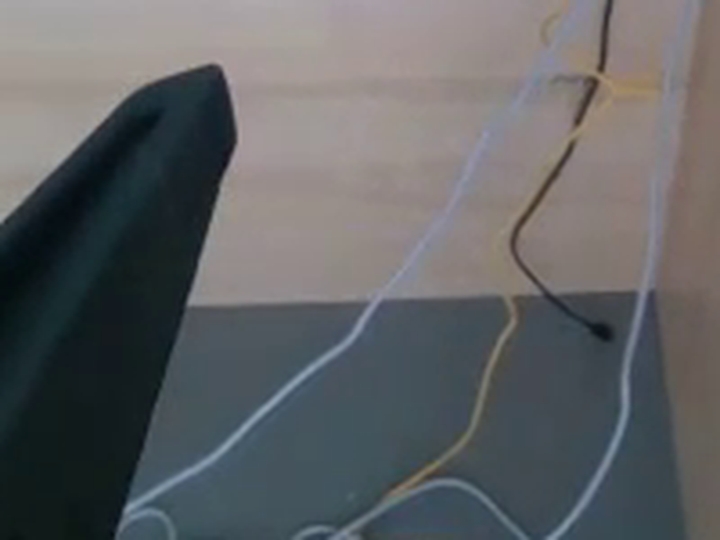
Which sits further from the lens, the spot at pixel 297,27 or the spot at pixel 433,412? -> the spot at pixel 433,412
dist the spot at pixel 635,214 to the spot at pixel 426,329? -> about 24.4 centimetres
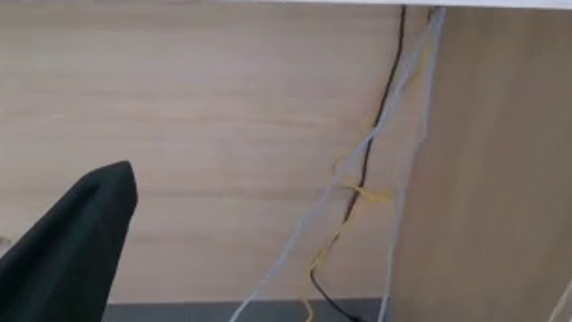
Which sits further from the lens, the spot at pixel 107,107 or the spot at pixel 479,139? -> the spot at pixel 107,107
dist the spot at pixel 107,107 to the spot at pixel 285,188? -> about 29.3 centimetres
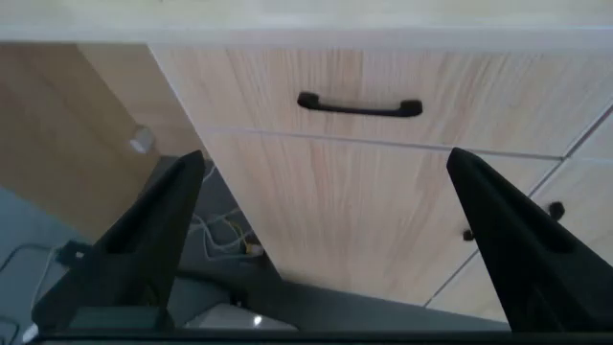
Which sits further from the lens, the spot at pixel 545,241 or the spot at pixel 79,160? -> the spot at pixel 79,160
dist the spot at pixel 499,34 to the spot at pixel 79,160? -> about 127.3 centimetres
